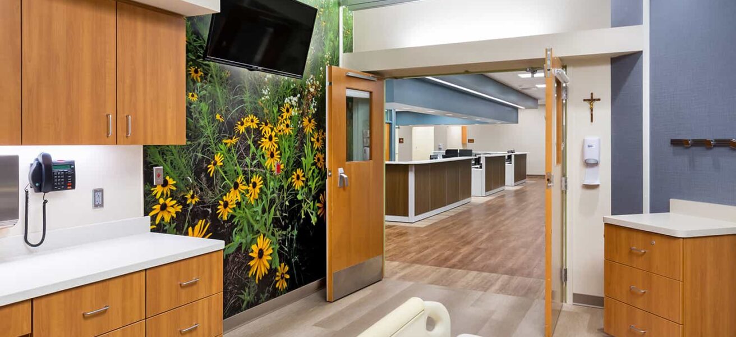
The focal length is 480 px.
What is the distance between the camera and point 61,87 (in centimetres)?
207

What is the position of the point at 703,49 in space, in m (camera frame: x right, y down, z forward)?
(2.28, -0.81, 3.29)

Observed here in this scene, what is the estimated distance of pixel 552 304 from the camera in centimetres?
331

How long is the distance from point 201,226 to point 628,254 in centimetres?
275

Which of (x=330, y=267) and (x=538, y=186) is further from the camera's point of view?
(x=538, y=186)

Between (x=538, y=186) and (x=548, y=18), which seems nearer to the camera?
(x=548, y=18)

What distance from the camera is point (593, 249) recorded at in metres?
3.96

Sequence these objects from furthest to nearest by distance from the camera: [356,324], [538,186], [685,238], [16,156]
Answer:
[538,186] → [356,324] → [685,238] → [16,156]

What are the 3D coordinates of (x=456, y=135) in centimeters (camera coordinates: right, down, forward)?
(367, -136, 2011)

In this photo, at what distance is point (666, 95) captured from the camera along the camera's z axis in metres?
3.52

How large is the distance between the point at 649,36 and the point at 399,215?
5265 mm

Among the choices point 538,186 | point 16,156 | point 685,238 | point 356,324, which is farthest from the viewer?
point 538,186

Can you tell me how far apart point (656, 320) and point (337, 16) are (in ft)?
11.4

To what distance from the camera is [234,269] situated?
3369 millimetres

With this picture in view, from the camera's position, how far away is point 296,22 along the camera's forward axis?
3520 millimetres

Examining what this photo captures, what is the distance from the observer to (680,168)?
3457mm

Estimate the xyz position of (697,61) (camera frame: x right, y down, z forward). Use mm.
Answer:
(2259, -734, 3326)

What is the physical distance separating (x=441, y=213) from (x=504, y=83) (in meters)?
4.09

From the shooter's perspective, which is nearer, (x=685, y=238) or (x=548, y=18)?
(x=685, y=238)

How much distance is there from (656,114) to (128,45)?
3.52m

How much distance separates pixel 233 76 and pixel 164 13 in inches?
33.9

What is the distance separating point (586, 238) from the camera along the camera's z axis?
3973 mm

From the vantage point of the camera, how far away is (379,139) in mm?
4656
